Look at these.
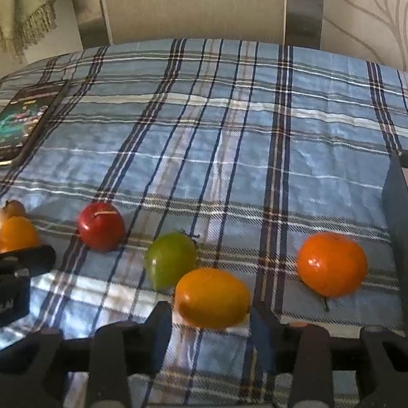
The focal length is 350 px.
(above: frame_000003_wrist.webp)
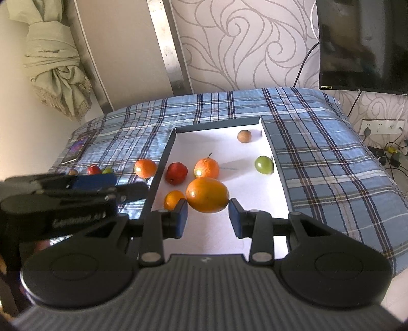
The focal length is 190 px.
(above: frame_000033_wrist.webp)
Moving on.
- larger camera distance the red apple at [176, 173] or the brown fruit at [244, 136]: brown fruit
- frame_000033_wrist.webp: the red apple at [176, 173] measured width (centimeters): 3.2
